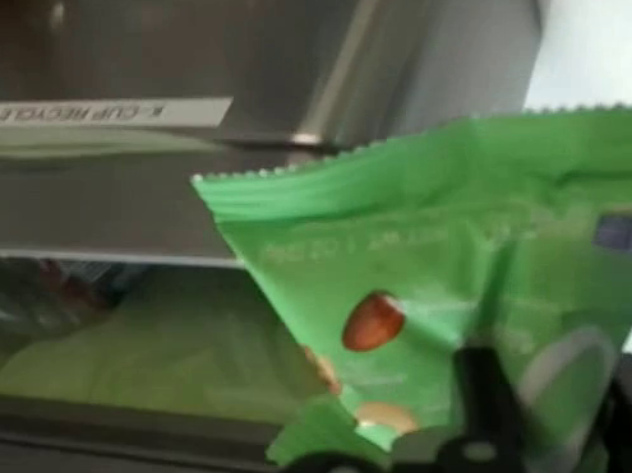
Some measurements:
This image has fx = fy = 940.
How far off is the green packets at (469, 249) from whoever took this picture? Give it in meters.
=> 0.154
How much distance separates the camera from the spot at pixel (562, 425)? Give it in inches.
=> 5.8
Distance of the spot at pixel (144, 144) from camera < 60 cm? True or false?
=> true
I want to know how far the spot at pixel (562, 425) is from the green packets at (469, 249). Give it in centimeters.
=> 3.2
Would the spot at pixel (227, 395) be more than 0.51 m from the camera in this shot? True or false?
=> false
